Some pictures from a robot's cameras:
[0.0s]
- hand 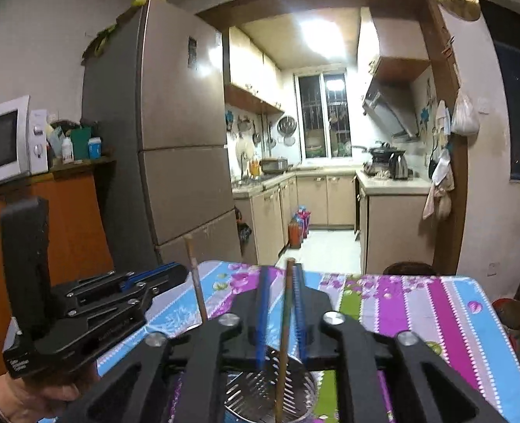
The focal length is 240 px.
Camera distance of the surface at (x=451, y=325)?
I'd estimate 0.290 m.
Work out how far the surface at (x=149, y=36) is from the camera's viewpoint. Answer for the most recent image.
0.672 m.
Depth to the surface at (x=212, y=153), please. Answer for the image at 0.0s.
Looks like 1.133 m.
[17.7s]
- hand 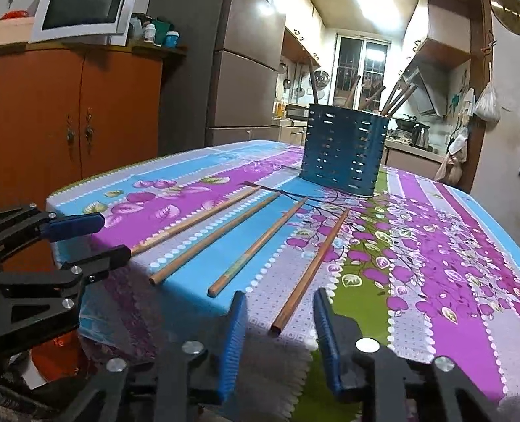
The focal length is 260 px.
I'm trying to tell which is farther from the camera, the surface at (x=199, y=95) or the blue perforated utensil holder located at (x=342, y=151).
The surface at (x=199, y=95) is more distant.
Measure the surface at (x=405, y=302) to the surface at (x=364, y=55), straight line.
approx 3.954 m
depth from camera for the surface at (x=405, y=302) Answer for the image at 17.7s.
Approximately 0.170 m.
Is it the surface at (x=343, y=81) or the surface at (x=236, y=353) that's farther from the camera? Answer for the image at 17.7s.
I think the surface at (x=343, y=81).
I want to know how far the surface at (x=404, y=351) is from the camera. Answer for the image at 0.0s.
0.055 m.
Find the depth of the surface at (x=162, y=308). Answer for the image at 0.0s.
0.495 m or so.
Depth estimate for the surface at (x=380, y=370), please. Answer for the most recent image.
Maybe 0.058 m.
